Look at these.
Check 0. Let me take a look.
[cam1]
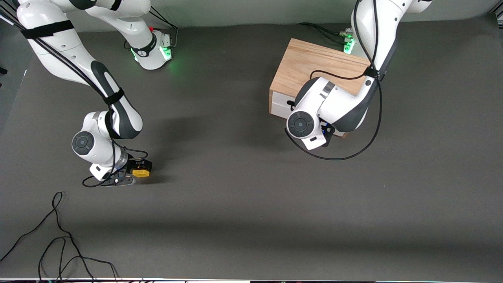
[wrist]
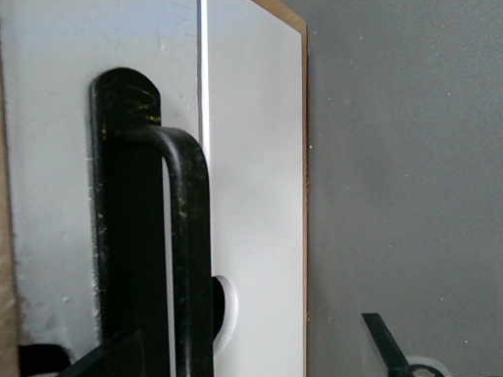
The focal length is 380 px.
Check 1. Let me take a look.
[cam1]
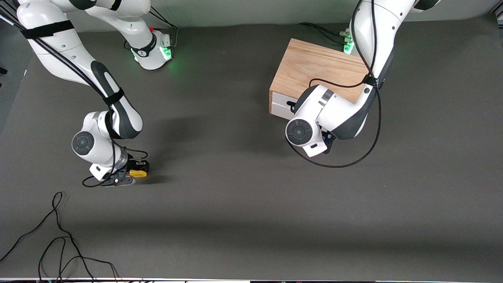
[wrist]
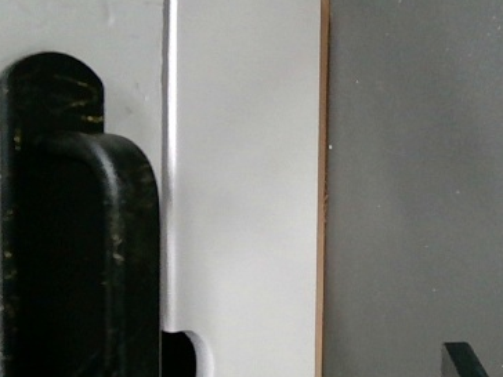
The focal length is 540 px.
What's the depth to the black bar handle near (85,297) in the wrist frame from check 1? 15.8 cm
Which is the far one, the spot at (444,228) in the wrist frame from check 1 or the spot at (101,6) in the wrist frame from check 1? The spot at (444,228) in the wrist frame from check 1
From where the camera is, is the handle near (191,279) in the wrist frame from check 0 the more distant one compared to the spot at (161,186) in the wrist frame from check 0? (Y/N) N
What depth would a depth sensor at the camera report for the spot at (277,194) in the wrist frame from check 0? 23.8 cm
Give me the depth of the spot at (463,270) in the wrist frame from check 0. 22.4 cm
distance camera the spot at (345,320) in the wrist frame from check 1 28.0 cm
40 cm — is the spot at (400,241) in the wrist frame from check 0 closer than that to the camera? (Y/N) Y
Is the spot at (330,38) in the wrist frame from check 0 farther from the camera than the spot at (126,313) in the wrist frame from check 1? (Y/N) Y
